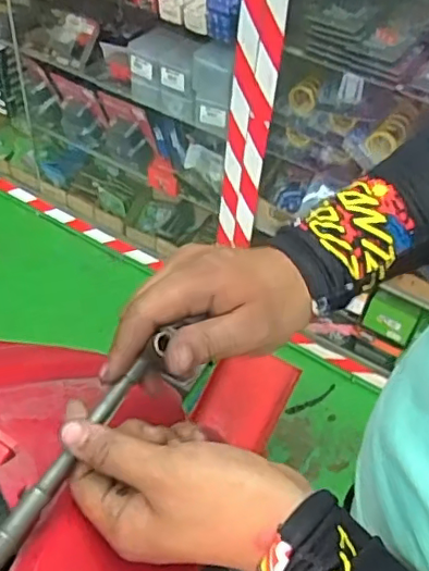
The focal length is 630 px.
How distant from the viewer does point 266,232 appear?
1.605 metres

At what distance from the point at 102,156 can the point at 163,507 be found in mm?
1642

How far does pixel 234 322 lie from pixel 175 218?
1510 millimetres

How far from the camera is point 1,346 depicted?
1.625ft

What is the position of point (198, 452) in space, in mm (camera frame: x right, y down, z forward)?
(-8, 86, 318)

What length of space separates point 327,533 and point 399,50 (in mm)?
1108

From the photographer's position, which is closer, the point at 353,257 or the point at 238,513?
the point at 238,513

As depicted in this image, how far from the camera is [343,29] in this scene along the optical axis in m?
1.211

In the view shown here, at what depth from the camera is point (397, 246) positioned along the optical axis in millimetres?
415

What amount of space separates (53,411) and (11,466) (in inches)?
2.69

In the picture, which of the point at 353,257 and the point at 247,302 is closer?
the point at 247,302

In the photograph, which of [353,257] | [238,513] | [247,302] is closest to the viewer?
[238,513]

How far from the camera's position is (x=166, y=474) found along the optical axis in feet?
1.007

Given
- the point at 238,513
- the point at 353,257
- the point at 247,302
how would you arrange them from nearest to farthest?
1. the point at 238,513
2. the point at 247,302
3. the point at 353,257

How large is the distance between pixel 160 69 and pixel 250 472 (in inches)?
50.84

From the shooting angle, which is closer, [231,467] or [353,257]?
[231,467]

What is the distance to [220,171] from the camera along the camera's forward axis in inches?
62.52

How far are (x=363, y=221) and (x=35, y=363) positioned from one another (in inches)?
10.21

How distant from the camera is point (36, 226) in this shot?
80.48 inches

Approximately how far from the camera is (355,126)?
1361mm

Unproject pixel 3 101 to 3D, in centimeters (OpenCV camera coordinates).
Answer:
(-63.6, -55.0, 190.9)

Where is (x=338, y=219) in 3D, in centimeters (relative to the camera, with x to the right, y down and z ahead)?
(8.1, -4.3, 41.8)

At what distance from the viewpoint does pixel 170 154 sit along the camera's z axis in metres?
1.688
